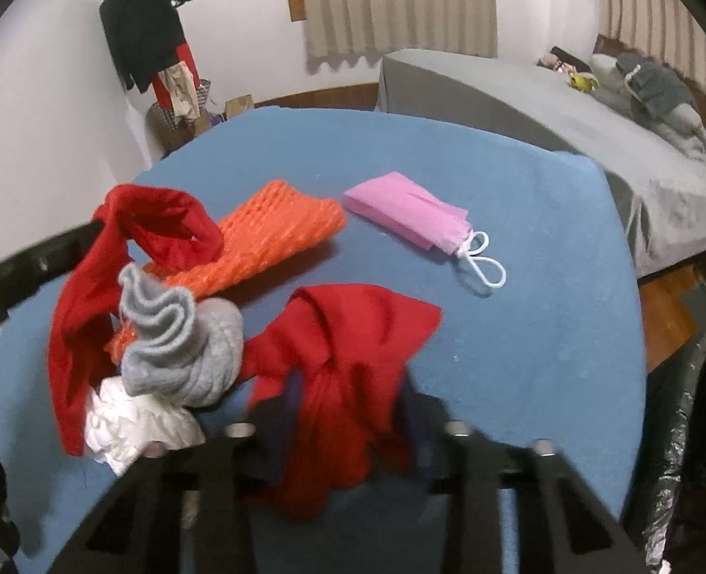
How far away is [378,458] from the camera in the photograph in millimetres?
103

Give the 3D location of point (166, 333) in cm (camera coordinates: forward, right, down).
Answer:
(8.3, -6.1, 1.5)

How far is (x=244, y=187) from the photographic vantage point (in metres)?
0.255

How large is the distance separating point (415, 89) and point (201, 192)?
4.611ft

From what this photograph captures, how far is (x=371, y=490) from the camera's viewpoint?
0.313 feet

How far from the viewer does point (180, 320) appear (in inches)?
3.34

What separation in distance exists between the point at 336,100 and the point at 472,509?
2.502 meters

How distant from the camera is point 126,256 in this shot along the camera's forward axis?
0.367ft

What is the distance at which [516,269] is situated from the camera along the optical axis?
16.0 cm

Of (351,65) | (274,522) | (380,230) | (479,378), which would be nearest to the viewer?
(274,522)

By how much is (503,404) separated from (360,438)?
0.213ft

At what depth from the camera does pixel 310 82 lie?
1.907 m

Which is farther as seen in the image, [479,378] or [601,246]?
[601,246]

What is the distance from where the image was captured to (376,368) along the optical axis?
0.351 feet

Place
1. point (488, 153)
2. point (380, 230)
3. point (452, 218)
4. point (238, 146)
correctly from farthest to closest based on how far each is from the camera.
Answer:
1. point (238, 146)
2. point (488, 153)
3. point (380, 230)
4. point (452, 218)

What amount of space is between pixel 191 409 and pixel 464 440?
0.120 meters

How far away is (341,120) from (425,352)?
33.4 cm

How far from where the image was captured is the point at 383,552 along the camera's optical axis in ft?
0.255

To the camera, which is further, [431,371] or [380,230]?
[380,230]

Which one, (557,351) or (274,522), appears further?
(557,351)

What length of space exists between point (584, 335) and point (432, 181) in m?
0.163

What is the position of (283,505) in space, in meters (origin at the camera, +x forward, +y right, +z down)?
(0.086, -0.026, 0.081)

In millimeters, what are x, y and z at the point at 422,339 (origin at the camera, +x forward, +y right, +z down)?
(124, 30, 22)
